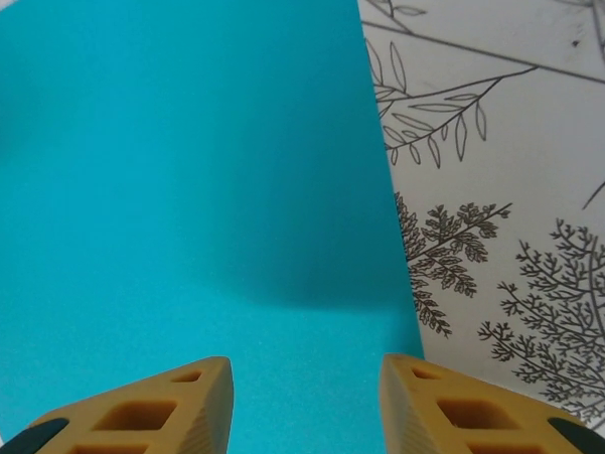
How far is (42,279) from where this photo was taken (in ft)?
0.470

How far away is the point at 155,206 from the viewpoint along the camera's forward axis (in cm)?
11.6

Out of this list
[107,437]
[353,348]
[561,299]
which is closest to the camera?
[107,437]

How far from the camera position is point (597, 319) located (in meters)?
0.083

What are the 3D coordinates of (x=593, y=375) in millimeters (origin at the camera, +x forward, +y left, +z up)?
(86, -64, -33)

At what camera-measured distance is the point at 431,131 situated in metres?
0.084

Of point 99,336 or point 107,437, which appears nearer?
point 107,437

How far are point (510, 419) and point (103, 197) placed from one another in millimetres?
119

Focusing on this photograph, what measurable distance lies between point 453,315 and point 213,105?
7.8 centimetres

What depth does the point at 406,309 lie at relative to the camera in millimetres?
97

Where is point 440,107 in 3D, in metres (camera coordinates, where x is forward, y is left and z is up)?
(0.083, -0.029, 0.025)

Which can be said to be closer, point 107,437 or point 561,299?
point 107,437

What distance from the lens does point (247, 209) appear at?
0.346 ft

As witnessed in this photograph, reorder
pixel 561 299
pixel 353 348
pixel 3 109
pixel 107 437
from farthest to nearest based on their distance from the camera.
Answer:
pixel 3 109
pixel 353 348
pixel 561 299
pixel 107 437

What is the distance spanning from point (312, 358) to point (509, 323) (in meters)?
0.052

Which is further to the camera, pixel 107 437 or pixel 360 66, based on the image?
pixel 360 66

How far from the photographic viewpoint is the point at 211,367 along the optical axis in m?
0.082

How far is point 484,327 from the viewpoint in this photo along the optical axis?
0.300 ft

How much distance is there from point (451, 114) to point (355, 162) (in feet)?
0.074

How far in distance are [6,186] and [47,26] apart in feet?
0.189

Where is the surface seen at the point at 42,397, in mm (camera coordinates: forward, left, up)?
(164, 108, -71)

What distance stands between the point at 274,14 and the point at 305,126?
26 millimetres

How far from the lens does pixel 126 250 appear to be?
0.125m
